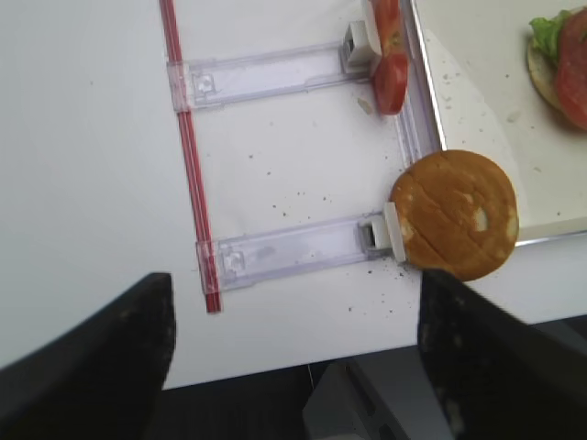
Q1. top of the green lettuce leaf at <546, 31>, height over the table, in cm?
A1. 2.8cm

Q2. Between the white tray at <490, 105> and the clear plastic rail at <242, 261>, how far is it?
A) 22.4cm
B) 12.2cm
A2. A

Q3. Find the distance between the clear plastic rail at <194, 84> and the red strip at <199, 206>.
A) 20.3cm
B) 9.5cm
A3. B

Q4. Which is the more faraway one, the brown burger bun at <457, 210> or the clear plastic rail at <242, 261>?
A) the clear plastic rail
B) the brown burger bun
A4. A

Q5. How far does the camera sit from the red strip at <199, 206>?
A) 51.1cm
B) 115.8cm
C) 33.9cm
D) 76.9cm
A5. C

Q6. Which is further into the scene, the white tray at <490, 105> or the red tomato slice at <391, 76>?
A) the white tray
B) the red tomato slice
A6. A

